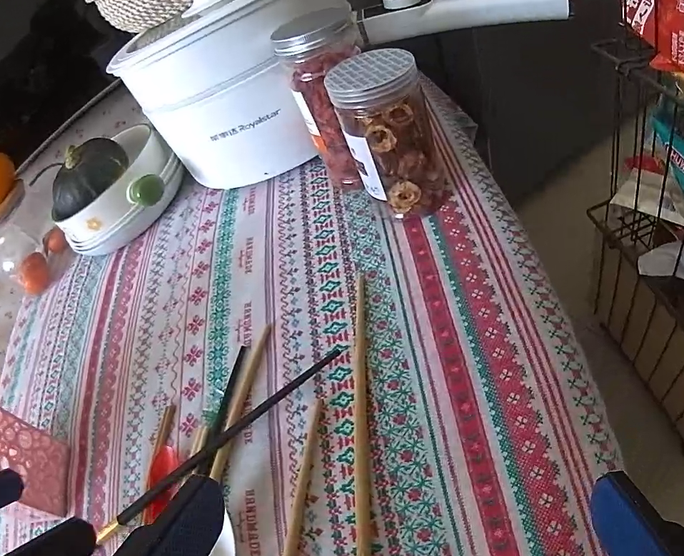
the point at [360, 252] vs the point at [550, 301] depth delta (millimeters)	74
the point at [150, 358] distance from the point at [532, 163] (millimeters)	610
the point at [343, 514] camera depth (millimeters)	208
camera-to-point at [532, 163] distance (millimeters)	649
